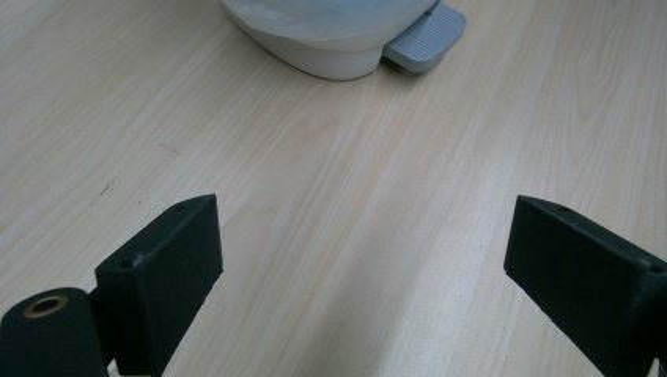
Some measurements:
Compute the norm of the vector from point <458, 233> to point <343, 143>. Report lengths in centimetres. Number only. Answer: 9.8
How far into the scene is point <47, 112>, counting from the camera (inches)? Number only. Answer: 9.7
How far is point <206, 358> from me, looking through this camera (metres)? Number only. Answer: 0.182
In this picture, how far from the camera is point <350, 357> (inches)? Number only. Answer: 7.3
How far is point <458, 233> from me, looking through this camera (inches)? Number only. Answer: 8.5
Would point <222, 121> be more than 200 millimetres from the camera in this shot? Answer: yes
